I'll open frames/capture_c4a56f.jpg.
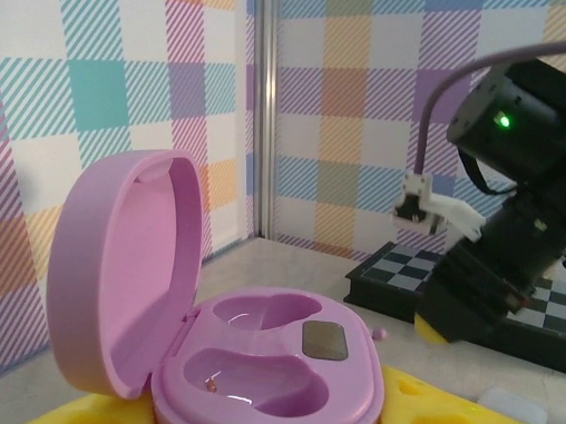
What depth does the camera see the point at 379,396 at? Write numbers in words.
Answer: eight centimetres
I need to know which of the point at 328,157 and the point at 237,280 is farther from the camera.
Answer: the point at 328,157
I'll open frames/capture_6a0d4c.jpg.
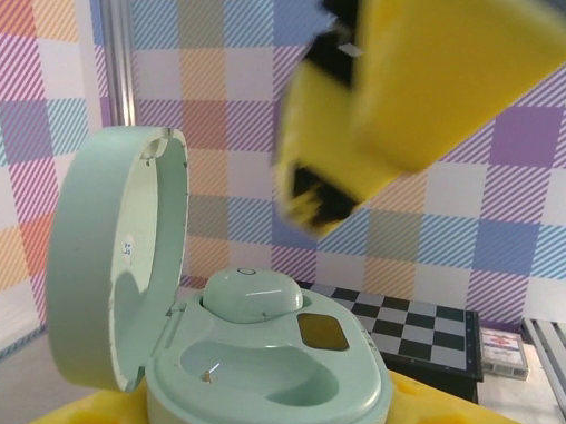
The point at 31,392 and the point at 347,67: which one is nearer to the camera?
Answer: the point at 347,67
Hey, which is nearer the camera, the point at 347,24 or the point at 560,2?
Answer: the point at 560,2
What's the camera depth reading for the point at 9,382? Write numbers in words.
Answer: fifty-three centimetres
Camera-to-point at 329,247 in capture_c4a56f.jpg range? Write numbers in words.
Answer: ninety-three centimetres
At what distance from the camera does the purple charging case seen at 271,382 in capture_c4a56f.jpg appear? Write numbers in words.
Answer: eight centimetres
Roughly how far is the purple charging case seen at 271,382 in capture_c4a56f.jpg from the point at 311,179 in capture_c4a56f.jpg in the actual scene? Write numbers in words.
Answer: eighty-four centimetres
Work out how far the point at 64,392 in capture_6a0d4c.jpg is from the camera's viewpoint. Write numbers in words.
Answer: fifty-two centimetres
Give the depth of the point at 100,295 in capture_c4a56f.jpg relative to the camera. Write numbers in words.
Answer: six centimetres
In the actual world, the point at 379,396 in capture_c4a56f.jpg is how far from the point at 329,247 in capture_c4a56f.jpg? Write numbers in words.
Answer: eighty-six centimetres
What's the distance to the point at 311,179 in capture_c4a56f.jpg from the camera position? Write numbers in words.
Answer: ninety-one centimetres
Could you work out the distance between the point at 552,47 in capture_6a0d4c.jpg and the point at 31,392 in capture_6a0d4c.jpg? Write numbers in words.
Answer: sixty-two centimetres
